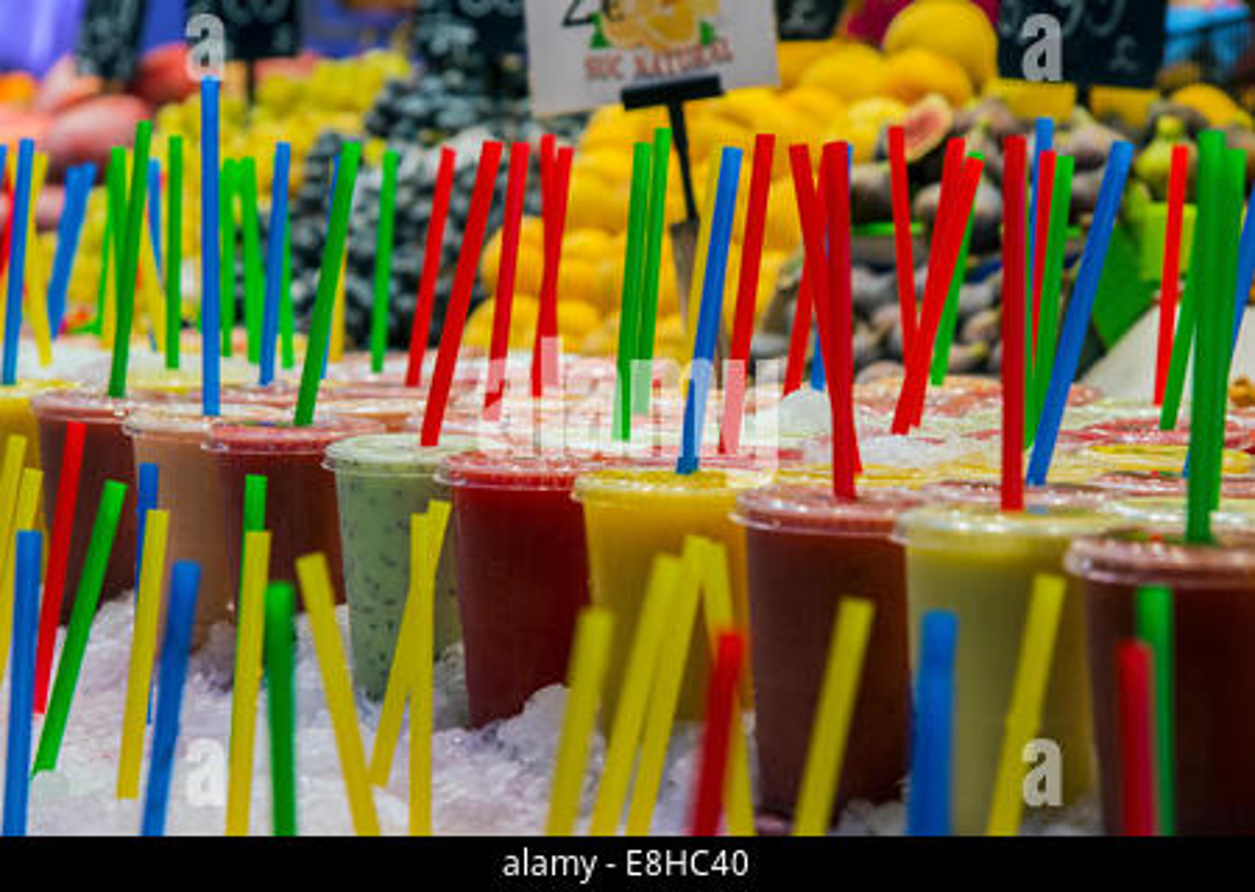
1. what's the real distance the red straw near (1013, 319) to the plastic cup of juice near (801, 625)
(in metres)
~0.130 m
2. Check which of the green straw near (631, 291) and the red straw near (1013, 319) is farther from the camera.
The green straw
3. Estimate depth: the yellow straw near (422, 670). (in metres)
~0.861 m
4. Quick one: depth of the plastic cup of juice near (801, 625), in metres?
~0.874 m
5. Compute the depth of the blue straw near (1080, 310) in camera coordinates. (in metres)
~0.937 m
6. Give me the range from the camera to point (1195, 611). (in metres)
~0.777 m
7. Find the depth of point (779, 731). (in metres)
~0.889 m
8. In this picture, how far from the camera is point (310, 714), in metres?
~1.043 m
